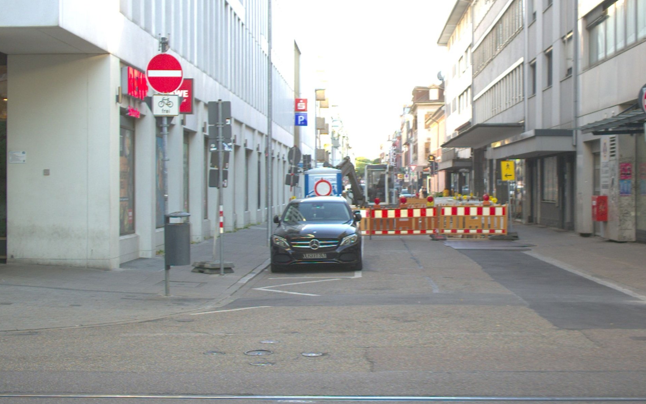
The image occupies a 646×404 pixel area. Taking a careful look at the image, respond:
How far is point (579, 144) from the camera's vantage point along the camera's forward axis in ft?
121

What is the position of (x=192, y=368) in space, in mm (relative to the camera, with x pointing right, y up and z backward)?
(-1143, -1451, -10170)

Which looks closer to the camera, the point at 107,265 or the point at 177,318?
the point at 177,318

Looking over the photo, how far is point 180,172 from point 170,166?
0.34 meters

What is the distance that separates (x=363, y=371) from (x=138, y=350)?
102 inches

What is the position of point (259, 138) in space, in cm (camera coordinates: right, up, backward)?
(-254, 251, -4639)

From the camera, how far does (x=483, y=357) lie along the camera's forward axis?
10818 millimetres

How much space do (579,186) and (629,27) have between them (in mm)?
8616

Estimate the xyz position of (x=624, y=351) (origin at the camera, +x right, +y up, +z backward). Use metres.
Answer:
(2.89, -1.42, -11.13)

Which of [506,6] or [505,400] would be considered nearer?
[505,400]

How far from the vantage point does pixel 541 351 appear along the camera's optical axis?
37.2ft

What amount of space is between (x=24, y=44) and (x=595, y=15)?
837 inches

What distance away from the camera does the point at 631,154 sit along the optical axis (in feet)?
101

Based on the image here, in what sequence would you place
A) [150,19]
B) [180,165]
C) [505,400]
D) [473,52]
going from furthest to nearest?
[473,52] > [180,165] > [150,19] > [505,400]

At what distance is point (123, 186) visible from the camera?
21.0 m

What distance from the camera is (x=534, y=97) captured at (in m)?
48.9

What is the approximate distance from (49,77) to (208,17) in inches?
469

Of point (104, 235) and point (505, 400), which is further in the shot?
point (104, 235)

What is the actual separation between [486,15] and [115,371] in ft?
209

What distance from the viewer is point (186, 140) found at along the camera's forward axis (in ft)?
93.1

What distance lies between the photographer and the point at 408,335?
12.5m

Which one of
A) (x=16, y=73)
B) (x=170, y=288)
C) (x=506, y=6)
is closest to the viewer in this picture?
(x=170, y=288)

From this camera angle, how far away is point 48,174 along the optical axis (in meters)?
20.7
